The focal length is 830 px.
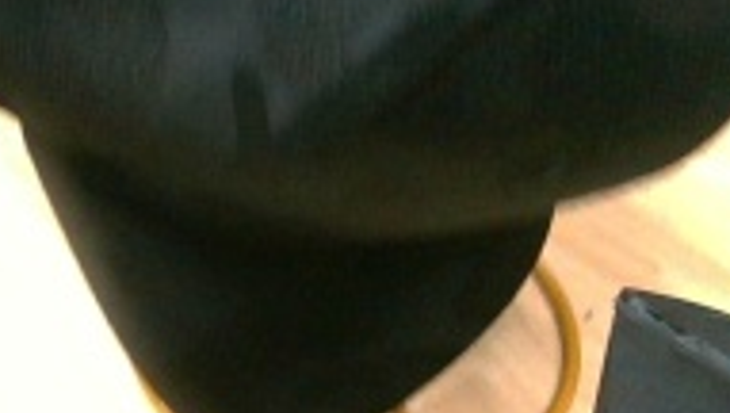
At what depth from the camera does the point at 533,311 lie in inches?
12.51

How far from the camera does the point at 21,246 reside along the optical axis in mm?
321

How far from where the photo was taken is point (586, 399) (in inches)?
11.28

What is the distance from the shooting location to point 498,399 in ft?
0.931

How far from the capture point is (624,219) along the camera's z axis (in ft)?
1.204

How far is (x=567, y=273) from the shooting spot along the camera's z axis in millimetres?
338

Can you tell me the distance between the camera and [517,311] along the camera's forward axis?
31.7 cm

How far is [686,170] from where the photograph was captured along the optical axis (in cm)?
39.9

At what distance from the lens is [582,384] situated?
292 millimetres
